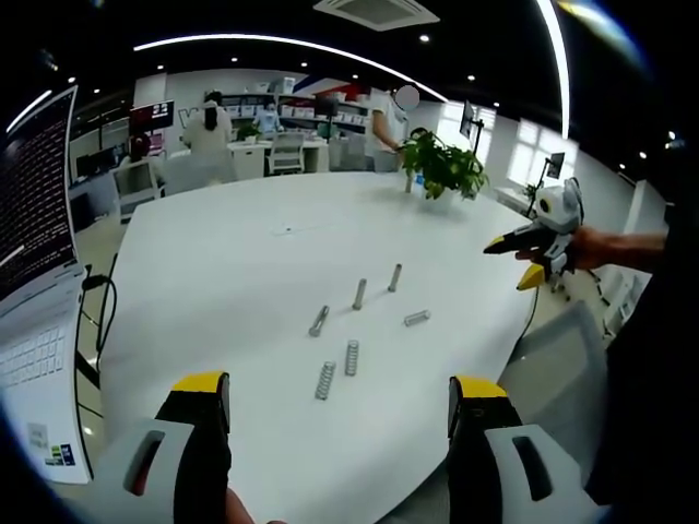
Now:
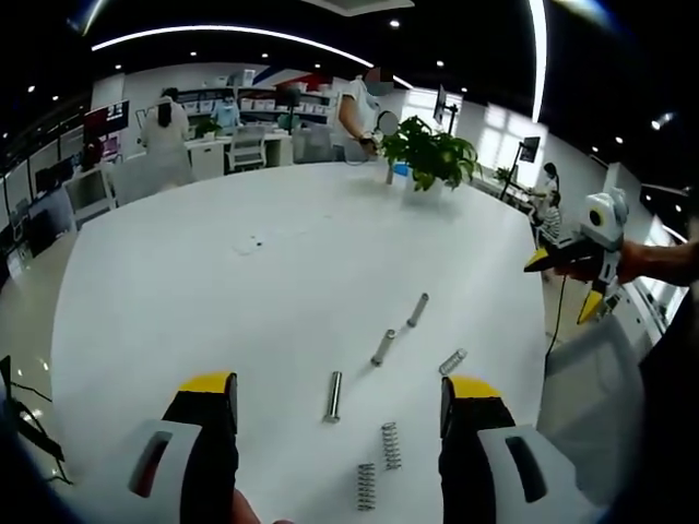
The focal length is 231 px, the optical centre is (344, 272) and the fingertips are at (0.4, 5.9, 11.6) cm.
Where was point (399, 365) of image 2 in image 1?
[374, 313]
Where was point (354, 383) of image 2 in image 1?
[336, 317]
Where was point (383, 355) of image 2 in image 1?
[362, 302]
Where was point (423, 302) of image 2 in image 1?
[398, 272]
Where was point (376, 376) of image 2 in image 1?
[354, 316]
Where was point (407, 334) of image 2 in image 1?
[386, 295]
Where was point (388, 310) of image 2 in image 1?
[377, 282]
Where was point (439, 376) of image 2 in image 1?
[405, 329]
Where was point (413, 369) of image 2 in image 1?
[384, 317]
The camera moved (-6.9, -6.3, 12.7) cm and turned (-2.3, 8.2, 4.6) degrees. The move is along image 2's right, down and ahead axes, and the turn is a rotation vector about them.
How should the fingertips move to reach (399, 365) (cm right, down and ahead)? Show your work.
Same point in image 1: (374, 313)
Lens distortion: too large to triangulate
Depth ≈ 26.6 cm
Right of the camera ≈ 6.8 cm
Down from the camera ≈ 11.5 cm
Offset = (right, down, depth) − fingertips = (6.8, 11.5, 26.6) − (0.4, 5.9, 11.6) = (6.4, 5.6, 15.0) cm
Between the fingers? no
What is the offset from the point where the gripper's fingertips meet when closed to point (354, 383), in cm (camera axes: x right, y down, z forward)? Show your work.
Same point in image 1: (336, 317)
Lens distortion: too large to triangulate
Depth ≈ 23.9 cm
Right of the camera ≈ 1.1 cm
Down from the camera ≈ 12.5 cm
Offset = (right, down, depth) − fingertips = (1.1, 12.5, 23.9) − (0.4, 5.9, 11.6) = (0.7, 6.6, 12.3) cm
Between the fingers? no
